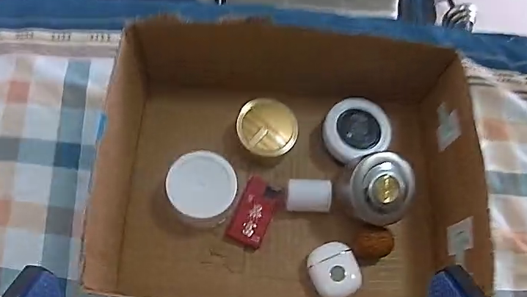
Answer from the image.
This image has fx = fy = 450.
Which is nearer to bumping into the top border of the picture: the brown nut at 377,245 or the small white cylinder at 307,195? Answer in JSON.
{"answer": "the small white cylinder"}
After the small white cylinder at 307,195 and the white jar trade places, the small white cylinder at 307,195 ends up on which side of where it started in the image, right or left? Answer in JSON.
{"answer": "left"}
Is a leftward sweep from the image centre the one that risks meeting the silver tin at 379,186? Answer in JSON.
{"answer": "no"}
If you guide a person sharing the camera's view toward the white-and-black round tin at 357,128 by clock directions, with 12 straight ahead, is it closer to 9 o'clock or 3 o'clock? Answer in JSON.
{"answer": "3 o'clock"}
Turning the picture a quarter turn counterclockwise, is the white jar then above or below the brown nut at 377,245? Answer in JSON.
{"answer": "below"}
